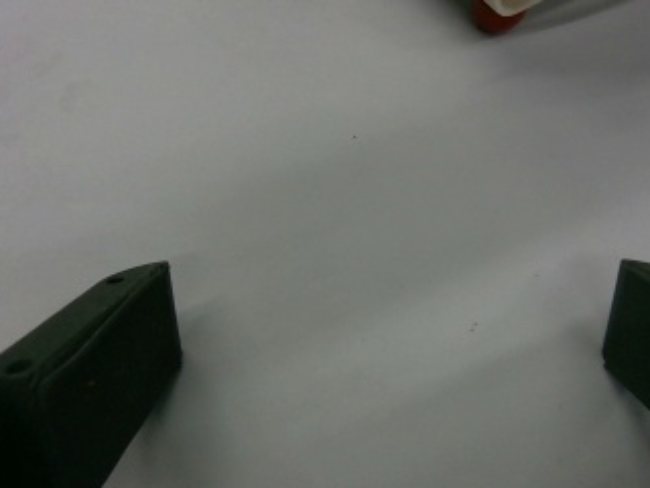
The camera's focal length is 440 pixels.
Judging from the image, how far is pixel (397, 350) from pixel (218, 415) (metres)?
0.040m
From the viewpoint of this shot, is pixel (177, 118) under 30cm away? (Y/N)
Y
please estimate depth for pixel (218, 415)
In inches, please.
3.6in
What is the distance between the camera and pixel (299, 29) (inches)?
5.8in
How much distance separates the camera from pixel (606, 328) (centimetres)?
9.1cm
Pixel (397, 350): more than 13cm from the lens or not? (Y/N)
N
